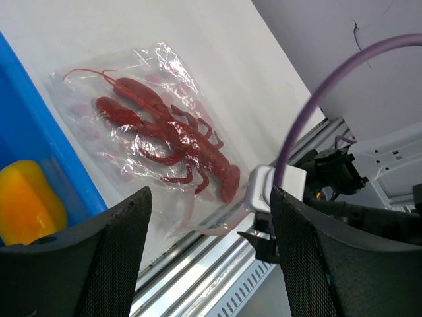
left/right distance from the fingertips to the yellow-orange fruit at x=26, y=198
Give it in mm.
196 mm to the left.
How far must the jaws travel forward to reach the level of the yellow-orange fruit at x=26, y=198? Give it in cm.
Close to 5.9 cm.
